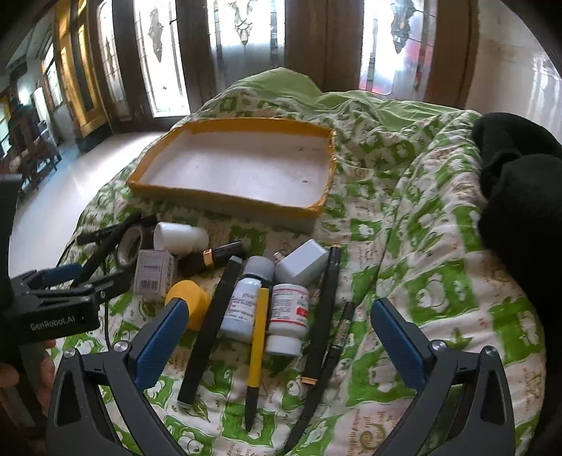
Operator: Does the yellow pen @ (258, 337) appear closer to the camera than the surface at (410, 75) in this picture?
a. No b. Yes
Robot: b
Operator: The surface at (290, 353) and the surface at (151, 88): which one is nearer to the camera?
a. the surface at (151, 88) b. the surface at (290, 353)
Robot: b
Operator: What distance separates the surface at (320, 294) from the camera?
a. 10.0 centimeters b. 4.9 centimeters c. 20.5 centimeters
Robot: c
Operator: How far is the surface at (303, 331) from where the picture was taken?
a. 11.0 centimeters b. 4.8 centimeters c. 7.3 centimeters d. 16.5 centimeters
Robot: d
Operator: distance from the yellow pen @ (258, 337) to the surface at (290, 353)?
a. 2.8 centimeters b. 0.7 centimeters c. 1.4 centimeters
Robot: a
